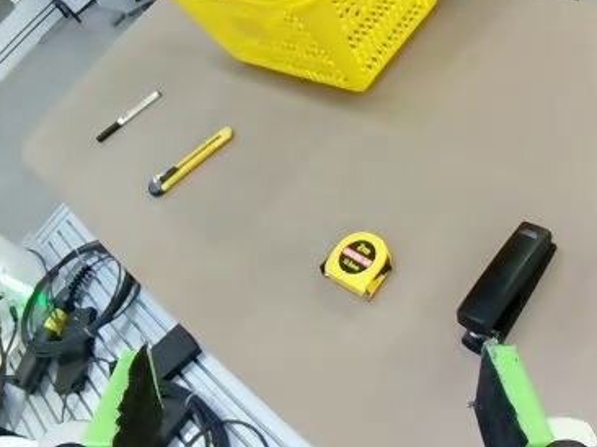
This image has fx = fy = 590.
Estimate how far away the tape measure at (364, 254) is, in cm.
58.0
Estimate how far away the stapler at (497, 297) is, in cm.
50.2
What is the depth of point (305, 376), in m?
0.543
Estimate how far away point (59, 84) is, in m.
3.542
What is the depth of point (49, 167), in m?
1.022
